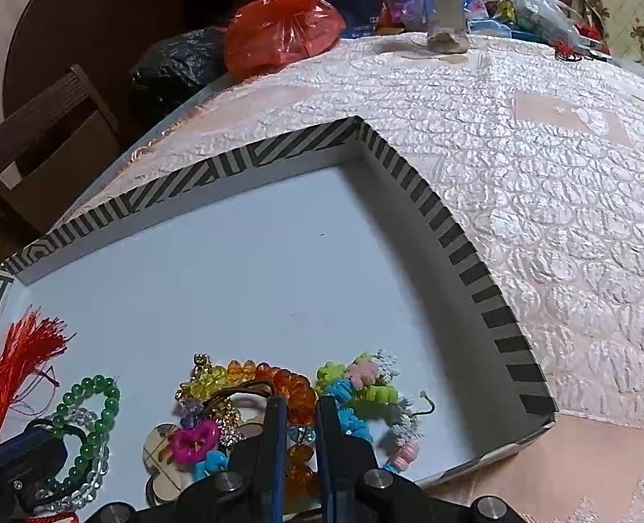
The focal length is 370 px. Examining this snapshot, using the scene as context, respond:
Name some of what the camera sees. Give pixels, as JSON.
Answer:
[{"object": "orange bead bracelet", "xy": [290, 389]}]

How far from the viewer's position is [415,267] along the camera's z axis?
18.5cm

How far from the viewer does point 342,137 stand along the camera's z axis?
265mm

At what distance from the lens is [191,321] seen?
0.191 metres

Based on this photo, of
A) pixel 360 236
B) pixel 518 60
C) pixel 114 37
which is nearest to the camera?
pixel 360 236

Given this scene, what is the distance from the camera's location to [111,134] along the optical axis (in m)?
0.756

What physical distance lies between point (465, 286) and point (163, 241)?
207 millimetres

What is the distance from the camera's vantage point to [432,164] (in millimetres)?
263

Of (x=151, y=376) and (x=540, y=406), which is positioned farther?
(x=151, y=376)

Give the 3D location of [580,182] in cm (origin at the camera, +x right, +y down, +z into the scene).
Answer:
(19.9, -6.9, 22.6)

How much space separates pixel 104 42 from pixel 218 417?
3.669ft

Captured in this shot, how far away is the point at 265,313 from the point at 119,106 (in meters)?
0.913

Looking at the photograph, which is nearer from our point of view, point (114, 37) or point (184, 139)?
point (184, 139)

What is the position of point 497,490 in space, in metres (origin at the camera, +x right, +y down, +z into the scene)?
(0.069, 0.082, 0.106)

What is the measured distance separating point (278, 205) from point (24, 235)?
64.6 centimetres

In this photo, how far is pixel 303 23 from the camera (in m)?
0.532

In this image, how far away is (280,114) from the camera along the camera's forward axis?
0.381 m

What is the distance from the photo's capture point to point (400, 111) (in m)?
0.341
